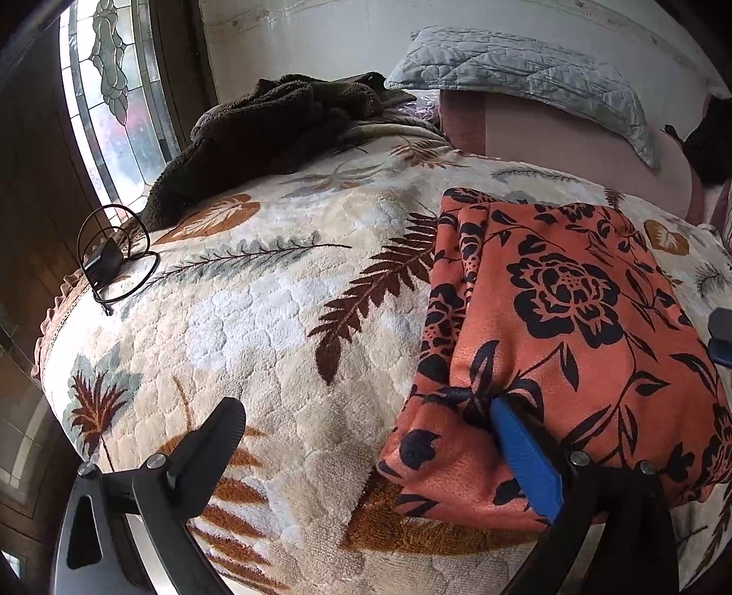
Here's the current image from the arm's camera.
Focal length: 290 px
As seen in the photo, which lies farther from the camera: the spot at pixel column 522, row 145 or the spot at pixel column 203, row 363?
The spot at pixel column 522, row 145, by depth.
I need to know which is nearer the camera, the spot at pixel column 184, row 101 or the spot at pixel column 418, row 178.
The spot at pixel column 418, row 178 is nearer the lens.
I need to know: is the spot at pixel column 423, row 202 over 64 centimeters from the camera?
no
